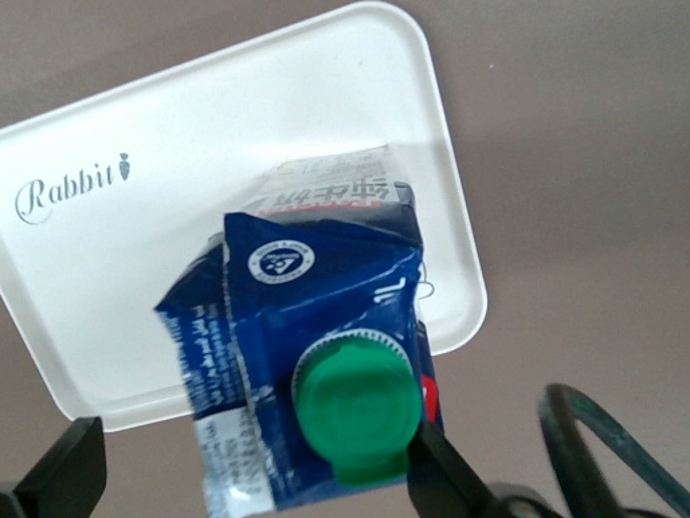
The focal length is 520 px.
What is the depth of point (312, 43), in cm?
29.3
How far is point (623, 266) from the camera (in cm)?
32.1
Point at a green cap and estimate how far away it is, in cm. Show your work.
Pixel: (359, 400)
Endpoints: (335, 339), (386, 481)
Size in the image = sqrt((386 - 335)^2 + (481 - 339)^2) = 151 px
True size ≈ 3.7 cm
Distance from the camera = focal length * true size / size in the image = 520 * 3.7 / 151 = 12.7 cm
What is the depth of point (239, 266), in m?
0.138
